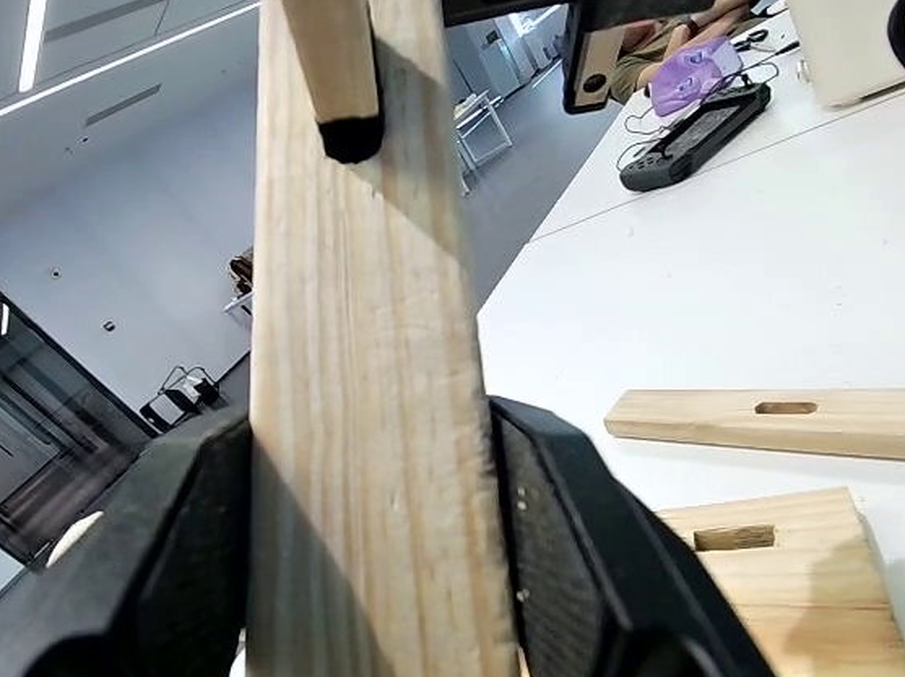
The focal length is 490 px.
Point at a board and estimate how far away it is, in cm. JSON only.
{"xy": [861, 422], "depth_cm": 20.5}
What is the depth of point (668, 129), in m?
0.66
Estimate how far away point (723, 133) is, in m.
0.56
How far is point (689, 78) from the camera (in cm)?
66.6
